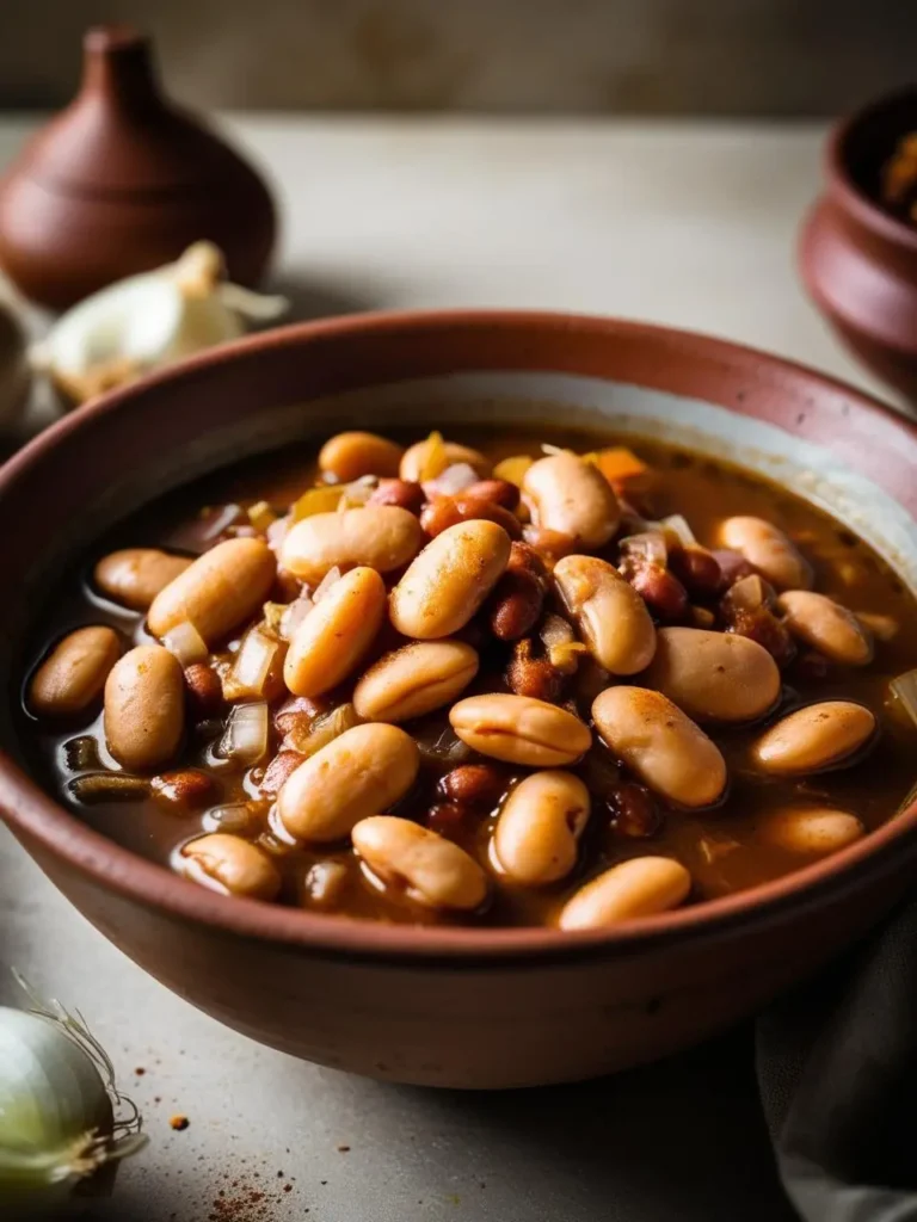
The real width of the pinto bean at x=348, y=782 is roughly 1.1 centimeters.
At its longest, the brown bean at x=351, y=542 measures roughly 2.1 centimeters.
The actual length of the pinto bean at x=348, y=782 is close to 2.2 centimeters.
